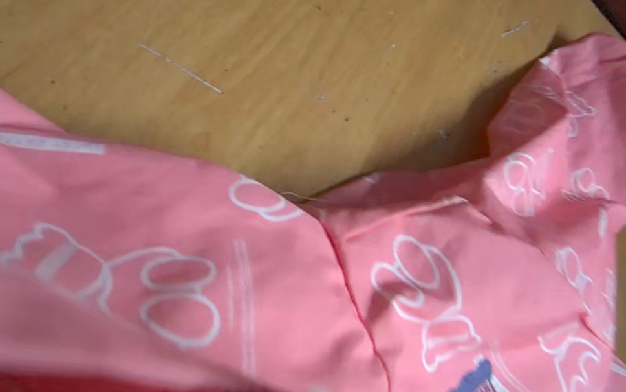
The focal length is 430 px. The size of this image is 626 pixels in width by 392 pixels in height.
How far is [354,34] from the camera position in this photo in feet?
1.082

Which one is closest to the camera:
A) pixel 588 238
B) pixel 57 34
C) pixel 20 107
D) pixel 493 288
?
pixel 20 107

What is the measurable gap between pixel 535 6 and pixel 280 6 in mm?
329

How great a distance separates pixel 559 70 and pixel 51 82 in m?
0.395

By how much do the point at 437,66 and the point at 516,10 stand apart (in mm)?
162

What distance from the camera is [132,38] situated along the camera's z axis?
0.226 m

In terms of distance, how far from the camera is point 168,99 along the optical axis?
228 millimetres

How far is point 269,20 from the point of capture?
0.287 m

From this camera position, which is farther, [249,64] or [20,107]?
[249,64]

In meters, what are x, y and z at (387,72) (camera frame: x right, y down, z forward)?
(0.054, -0.087, 0.337)

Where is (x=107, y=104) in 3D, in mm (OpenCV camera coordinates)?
(-105, -43, 207)

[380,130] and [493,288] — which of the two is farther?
[380,130]

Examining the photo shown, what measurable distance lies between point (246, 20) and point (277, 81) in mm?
44

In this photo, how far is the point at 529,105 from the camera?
36.2 cm

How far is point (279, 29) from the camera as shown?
0.949ft

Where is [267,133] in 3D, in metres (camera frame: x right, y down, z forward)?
(-0.028, -0.035, 0.258)

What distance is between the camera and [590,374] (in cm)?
28.3

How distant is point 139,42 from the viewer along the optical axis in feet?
0.747

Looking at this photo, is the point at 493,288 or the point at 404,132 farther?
the point at 404,132

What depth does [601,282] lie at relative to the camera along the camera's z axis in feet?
0.996

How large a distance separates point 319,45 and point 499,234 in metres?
0.161

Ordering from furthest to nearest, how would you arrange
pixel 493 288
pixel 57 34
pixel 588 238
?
pixel 588 238 → pixel 493 288 → pixel 57 34

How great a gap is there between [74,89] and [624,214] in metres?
0.369
